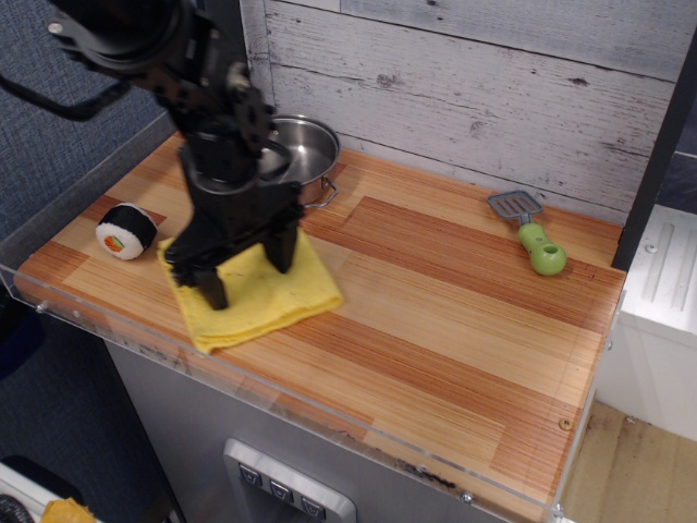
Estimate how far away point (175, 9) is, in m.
0.254
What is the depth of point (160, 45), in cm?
25.8
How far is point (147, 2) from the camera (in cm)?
24.4
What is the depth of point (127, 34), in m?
0.255
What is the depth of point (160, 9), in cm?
25.3
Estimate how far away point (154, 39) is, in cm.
25.5
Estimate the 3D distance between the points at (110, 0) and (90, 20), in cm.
2.5
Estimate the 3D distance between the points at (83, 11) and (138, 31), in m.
0.020
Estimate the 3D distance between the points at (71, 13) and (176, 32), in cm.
3.8
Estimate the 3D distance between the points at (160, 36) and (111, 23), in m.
0.018
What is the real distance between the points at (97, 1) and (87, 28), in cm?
3.0
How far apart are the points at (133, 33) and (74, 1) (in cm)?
2.6
